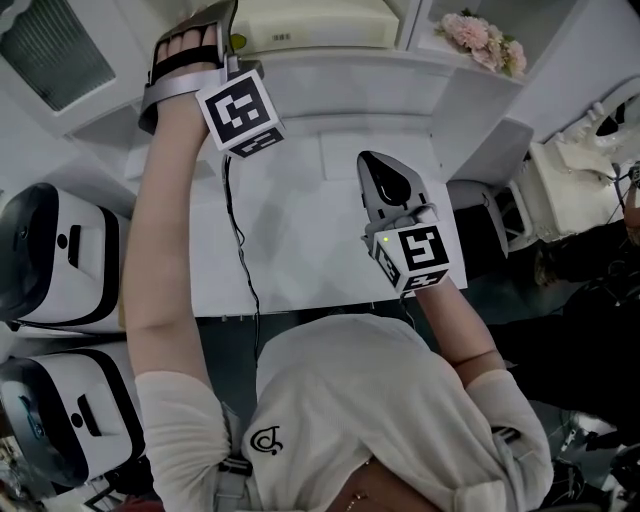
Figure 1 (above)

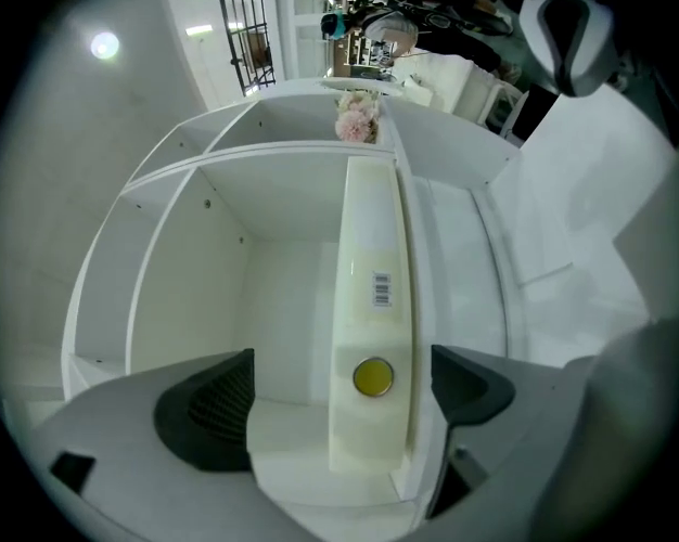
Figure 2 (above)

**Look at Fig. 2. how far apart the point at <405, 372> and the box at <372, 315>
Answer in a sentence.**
From the point at <405, 372> to the box at <372, 315> it is 49 mm.

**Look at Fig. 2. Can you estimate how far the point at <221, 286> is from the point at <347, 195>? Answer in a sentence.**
Taking depth into account, the point at <347, 195> and the point at <221, 286> are 294 mm apart.

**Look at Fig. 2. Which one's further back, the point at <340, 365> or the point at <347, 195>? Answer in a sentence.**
Of the two, the point at <340, 365> and the point at <347, 195>, the farther is the point at <347, 195>.

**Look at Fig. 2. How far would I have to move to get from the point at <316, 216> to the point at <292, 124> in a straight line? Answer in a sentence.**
The Euclidean distance from the point at <316, 216> to the point at <292, 124> measures 306 mm.

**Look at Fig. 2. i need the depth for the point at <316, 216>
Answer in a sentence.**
The point at <316, 216> has a depth from the camera of 318 mm.

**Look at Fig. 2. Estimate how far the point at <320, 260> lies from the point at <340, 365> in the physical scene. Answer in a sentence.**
From the point at <340, 365> to the point at <320, 260> it is 304 mm.

